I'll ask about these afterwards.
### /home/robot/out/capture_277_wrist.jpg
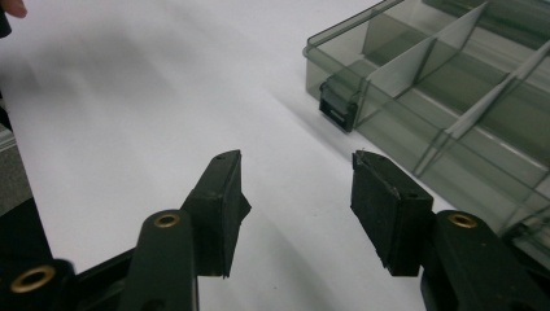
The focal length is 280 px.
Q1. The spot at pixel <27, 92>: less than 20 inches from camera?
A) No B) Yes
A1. B

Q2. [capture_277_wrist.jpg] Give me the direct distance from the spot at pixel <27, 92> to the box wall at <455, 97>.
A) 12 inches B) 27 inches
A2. A

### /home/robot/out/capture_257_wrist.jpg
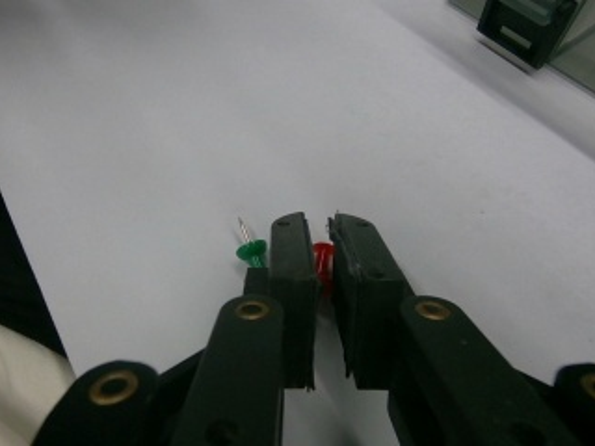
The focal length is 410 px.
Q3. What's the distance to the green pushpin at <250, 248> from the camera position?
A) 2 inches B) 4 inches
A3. B

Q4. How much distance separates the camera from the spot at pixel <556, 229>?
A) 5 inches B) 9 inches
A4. A

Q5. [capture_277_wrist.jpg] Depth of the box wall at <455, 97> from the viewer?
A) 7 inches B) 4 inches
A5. A

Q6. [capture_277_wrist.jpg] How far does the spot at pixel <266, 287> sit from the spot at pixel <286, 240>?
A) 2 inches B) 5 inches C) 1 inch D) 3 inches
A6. C

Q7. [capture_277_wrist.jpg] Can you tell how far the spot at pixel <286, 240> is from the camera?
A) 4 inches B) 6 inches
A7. B

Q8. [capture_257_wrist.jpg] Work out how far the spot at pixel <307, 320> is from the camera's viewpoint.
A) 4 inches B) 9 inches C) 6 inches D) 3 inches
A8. D

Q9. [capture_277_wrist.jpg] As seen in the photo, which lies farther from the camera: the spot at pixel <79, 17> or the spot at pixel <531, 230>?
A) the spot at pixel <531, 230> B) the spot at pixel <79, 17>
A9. B

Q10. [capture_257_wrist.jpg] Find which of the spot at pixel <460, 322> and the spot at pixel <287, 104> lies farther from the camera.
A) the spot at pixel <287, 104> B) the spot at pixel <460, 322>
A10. A

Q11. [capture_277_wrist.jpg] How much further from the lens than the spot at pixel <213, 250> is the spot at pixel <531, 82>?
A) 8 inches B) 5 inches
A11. B

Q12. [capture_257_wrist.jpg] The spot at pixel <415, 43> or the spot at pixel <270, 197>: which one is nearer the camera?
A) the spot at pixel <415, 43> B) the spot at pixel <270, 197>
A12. B

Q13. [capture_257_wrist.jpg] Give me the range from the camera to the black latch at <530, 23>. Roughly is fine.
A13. 5 inches.

